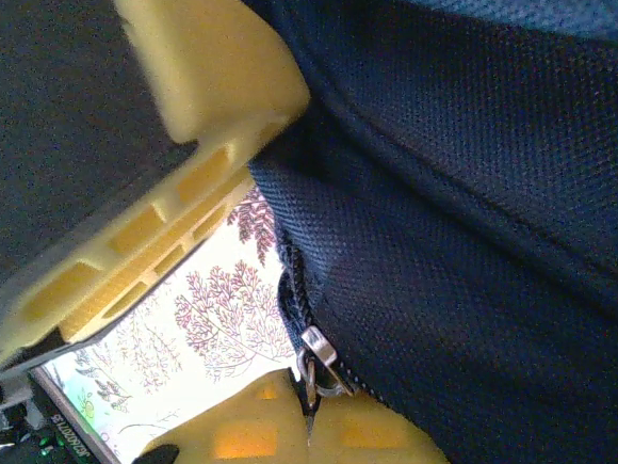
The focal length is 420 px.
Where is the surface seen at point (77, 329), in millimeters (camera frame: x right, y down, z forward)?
(-43, 18, 76)

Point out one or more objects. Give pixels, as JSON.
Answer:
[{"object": "silver slider", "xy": [319, 348]}]

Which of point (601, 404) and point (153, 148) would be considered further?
point (601, 404)

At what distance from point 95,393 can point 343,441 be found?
0.791ft

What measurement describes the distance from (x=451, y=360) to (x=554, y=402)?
1.9 cm

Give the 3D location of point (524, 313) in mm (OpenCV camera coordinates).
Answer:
(41, 15, 78)

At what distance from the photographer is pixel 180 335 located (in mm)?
202

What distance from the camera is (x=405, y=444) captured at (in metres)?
0.06

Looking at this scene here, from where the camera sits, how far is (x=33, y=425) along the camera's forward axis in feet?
0.92

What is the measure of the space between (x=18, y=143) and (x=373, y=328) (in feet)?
0.22

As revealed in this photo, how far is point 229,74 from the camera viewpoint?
5.5 cm

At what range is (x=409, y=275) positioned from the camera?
81 mm

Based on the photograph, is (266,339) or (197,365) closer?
(266,339)

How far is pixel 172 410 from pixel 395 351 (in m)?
0.17

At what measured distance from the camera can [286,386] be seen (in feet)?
0.27

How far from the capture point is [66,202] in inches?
1.62

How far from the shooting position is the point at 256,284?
173 millimetres

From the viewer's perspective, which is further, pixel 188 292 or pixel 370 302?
pixel 188 292
